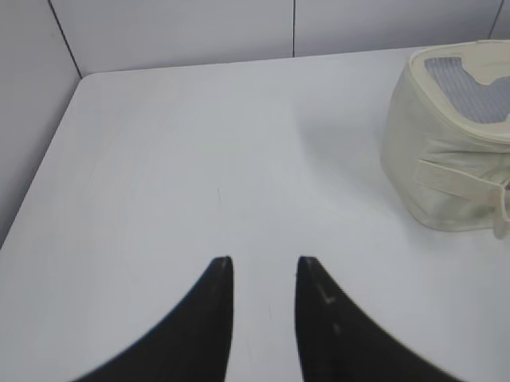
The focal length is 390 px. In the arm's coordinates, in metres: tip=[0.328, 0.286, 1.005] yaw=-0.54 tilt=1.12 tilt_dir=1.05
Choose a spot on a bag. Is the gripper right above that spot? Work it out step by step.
Bag: pixel (445, 158)
Going straight down, the gripper lands: below the picture
Error right in the picture ≈ 0.170 m
Error up in the picture ≈ 0.213 m
Picture right, in the arm's axes = (cos(yaw), sin(yaw)) = (cos(-0.54), sin(-0.54)) = (0.858, -0.514)
Picture up, in the arm's axes = (-sin(yaw), cos(yaw)) = (0.514, 0.858)
Move = error right × picture right + error up × picture up = 0.170 × (0.858, -0.514) + 0.213 × (0.514, 0.858) = (0.255, 0.095) m
New position = tip + move = (0.328, 0.286) + (0.255, 0.095) = (0.583, 0.381) m
Distance to move = √(0.255² + 0.095²) = 0.272 m
Lined up (within 0.02 m)? 0.272 ≥ 0.02, so no
